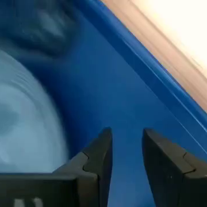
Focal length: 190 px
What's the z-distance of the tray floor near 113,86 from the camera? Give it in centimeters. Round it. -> 19 centimeters
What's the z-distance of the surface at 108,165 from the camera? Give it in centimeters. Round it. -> 8 centimeters
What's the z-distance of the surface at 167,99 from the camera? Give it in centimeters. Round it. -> 16 centimeters
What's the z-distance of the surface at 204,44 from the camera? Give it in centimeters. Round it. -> 15 centimeters
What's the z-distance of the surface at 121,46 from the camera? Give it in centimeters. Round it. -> 18 centimeters
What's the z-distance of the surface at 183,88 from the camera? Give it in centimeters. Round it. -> 15 centimeters
